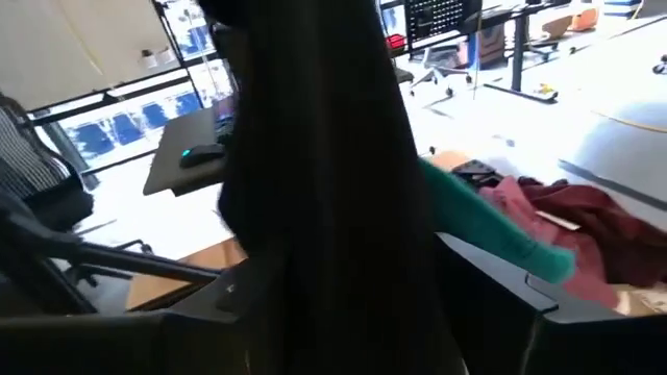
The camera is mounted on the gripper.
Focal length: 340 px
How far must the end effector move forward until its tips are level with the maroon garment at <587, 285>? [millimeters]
218 millimeters
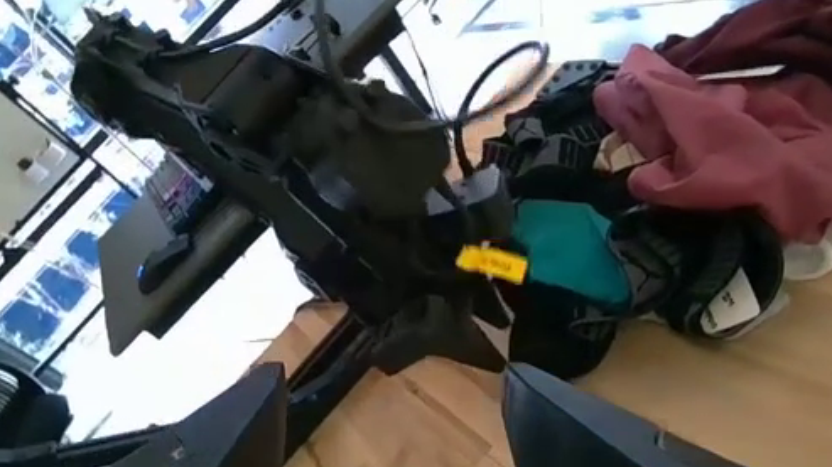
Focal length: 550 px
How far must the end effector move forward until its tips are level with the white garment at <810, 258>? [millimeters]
249 millimeters
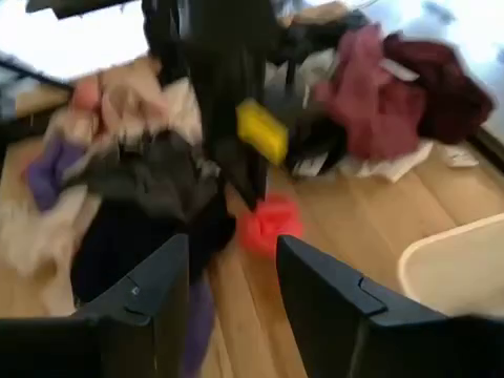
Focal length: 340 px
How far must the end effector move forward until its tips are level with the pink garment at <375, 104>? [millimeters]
336 millimeters
